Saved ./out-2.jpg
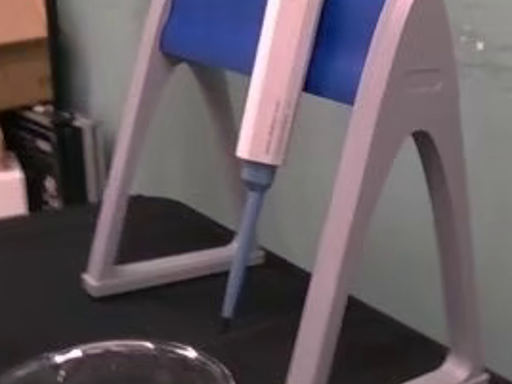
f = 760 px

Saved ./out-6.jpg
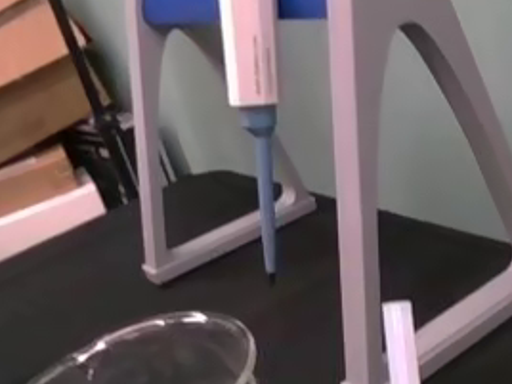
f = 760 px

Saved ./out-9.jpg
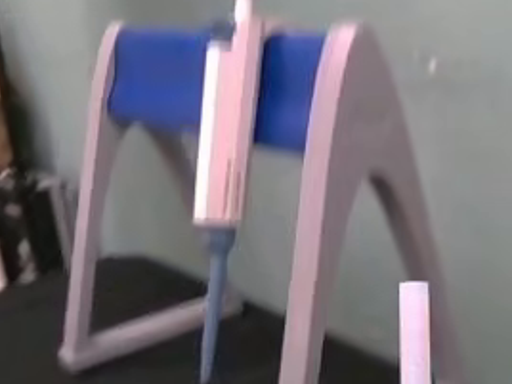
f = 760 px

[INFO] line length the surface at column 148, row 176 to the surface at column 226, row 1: 50.3 cm.
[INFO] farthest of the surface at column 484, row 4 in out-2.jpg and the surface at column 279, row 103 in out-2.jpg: The surface at column 484, row 4 in out-2.jpg.
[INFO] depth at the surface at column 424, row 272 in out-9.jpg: 44.9 cm.
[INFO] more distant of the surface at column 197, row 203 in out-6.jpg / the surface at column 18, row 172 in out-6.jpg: The surface at column 18, row 172 in out-6.jpg.
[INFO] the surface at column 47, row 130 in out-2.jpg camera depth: 176.5 cm.
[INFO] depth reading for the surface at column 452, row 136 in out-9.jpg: 83.6 cm.
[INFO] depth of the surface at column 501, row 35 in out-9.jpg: 74.9 cm.
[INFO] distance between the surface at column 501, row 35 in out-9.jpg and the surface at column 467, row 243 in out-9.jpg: 24.6 cm.
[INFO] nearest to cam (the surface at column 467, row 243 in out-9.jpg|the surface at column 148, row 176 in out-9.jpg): The surface at column 467, row 243 in out-9.jpg.
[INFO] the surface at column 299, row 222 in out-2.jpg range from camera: 119.8 cm.
